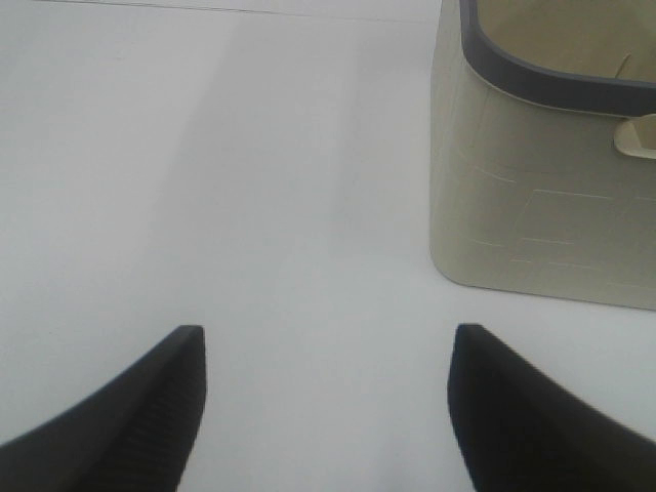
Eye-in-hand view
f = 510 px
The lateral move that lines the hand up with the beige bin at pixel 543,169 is 13.5 cm right.
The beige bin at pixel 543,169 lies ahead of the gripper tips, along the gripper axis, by 20.2 cm.
